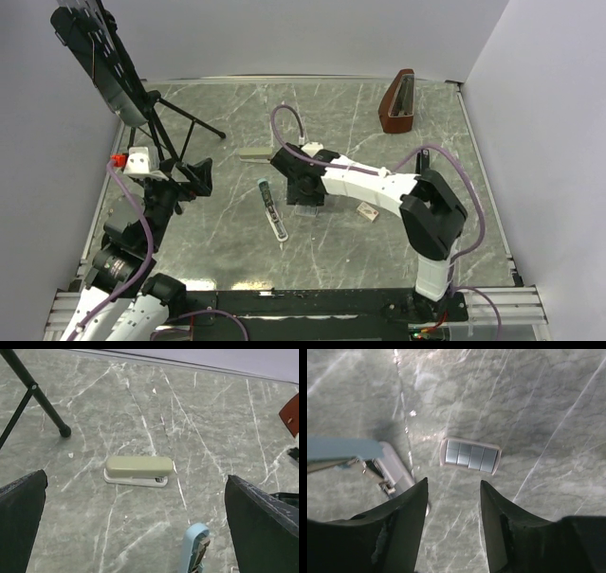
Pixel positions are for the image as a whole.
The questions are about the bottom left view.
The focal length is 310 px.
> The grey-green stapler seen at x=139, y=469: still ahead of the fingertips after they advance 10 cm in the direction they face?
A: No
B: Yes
B
